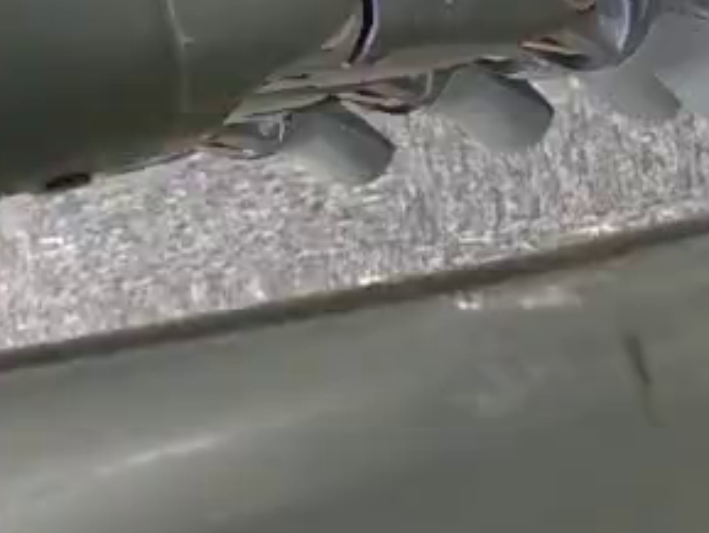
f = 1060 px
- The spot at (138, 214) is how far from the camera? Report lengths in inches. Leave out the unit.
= 38.2
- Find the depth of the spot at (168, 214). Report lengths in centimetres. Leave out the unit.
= 94.3
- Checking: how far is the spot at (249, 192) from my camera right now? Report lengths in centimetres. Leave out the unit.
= 87.5
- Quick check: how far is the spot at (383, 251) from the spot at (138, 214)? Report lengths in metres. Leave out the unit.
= 0.285
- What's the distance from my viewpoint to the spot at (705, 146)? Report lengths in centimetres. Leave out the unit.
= 60.8
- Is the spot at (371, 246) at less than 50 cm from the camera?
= No.
